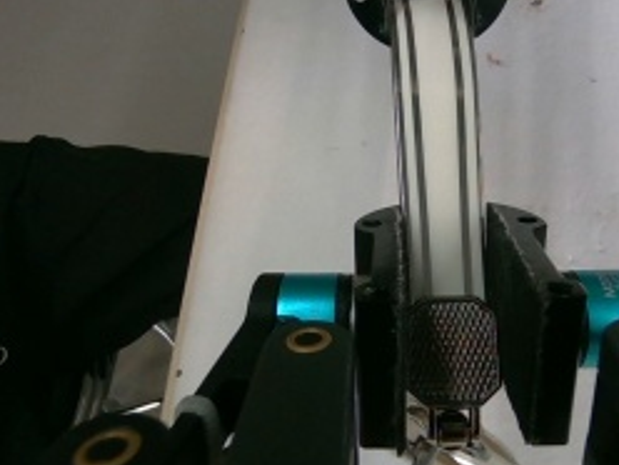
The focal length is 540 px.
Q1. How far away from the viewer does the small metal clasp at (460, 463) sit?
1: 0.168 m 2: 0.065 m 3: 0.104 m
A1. 3: 0.104 m

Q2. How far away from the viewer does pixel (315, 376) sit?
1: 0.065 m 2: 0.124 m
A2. 1: 0.065 m

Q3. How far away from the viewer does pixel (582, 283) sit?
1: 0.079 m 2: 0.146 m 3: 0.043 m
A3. 1: 0.079 m

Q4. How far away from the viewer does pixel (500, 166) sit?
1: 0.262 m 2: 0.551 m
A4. 1: 0.262 m

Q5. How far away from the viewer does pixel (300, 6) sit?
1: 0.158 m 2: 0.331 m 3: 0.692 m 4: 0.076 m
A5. 2: 0.331 m

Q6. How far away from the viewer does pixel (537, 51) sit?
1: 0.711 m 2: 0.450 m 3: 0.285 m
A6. 3: 0.285 m

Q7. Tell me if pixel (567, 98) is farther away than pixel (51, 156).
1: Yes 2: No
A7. 2: No

